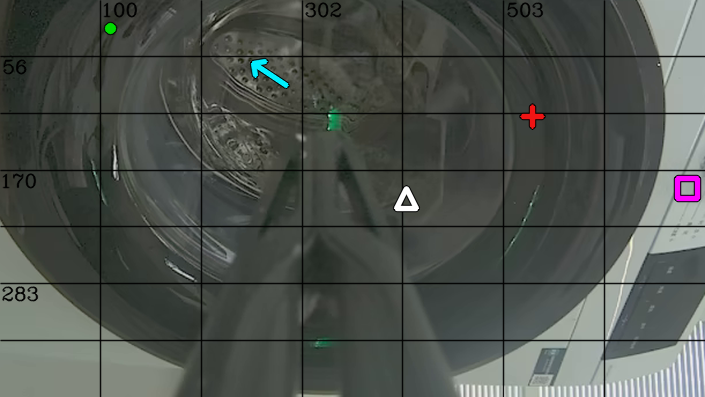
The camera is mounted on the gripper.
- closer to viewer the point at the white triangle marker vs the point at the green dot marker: point at the green dot marker
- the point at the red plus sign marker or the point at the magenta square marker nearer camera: point at the red plus sign marker
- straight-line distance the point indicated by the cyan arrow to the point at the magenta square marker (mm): 380
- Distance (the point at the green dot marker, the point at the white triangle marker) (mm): 284
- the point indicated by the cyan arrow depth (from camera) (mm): 454
